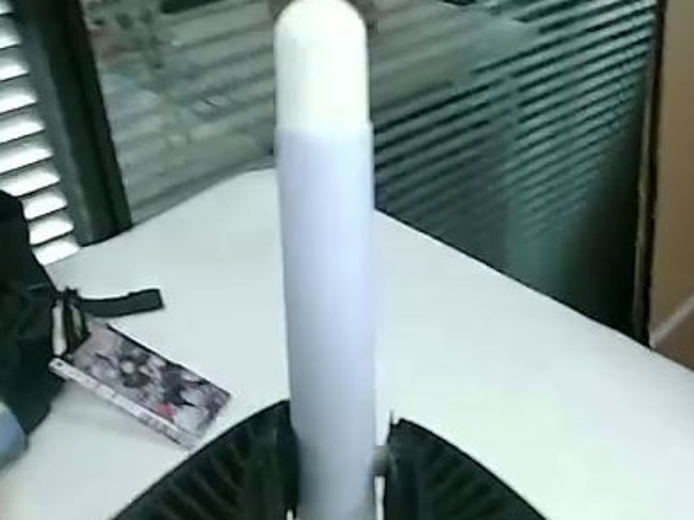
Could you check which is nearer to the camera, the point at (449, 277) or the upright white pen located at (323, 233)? The upright white pen located at (323, 233).
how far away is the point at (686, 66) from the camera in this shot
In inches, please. 39.2 in.
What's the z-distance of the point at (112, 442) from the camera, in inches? 18.9 in.
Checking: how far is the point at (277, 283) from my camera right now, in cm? 60.6 cm.
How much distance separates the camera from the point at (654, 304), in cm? 111.8 cm.
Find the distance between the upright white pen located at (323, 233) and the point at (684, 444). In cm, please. 39.3 cm.
